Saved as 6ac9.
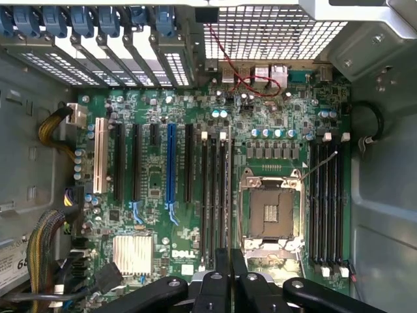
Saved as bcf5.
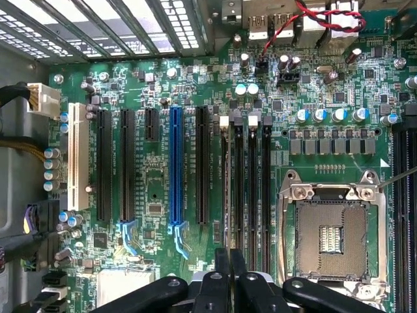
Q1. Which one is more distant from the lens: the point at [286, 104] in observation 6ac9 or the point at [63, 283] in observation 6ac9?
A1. The point at [286, 104] in observation 6ac9 sits farther back.

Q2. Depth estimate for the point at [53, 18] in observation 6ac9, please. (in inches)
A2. 7.1 inches.

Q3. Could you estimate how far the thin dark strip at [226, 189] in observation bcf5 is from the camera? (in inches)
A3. Estimated at 7.8 inches.

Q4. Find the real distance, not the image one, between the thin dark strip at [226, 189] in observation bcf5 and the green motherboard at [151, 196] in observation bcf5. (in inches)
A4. Approximately 2.5 inches.

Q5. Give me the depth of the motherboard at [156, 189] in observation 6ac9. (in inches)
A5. About 11.9 inches from the camera.

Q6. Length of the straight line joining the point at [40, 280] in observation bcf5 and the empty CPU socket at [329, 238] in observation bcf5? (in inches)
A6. Estimated: 9.4 inches.

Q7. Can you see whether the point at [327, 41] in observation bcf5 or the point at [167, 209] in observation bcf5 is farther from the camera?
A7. That would be the point at [167, 209] in observation bcf5.

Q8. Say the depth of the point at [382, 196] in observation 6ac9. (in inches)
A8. The depth is 9.5 inches.

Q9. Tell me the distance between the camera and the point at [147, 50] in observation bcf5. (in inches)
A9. I'd say 7.8 inches.

